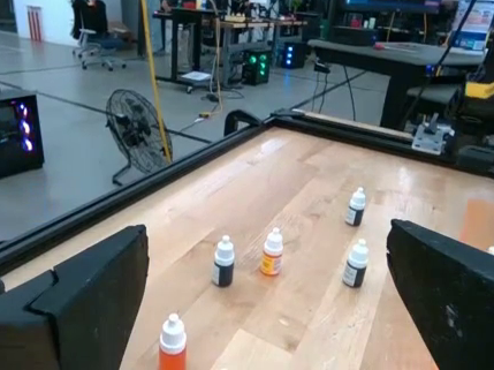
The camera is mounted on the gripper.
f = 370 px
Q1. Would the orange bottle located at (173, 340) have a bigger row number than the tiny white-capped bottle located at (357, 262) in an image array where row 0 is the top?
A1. yes

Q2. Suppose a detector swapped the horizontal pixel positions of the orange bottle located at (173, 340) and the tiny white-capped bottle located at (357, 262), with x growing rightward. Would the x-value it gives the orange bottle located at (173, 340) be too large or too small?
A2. too large

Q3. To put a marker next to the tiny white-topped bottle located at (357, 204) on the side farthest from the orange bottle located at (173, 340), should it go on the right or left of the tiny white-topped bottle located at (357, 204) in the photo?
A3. right

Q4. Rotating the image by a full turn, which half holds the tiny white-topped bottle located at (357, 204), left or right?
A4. right

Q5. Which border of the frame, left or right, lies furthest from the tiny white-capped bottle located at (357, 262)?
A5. left

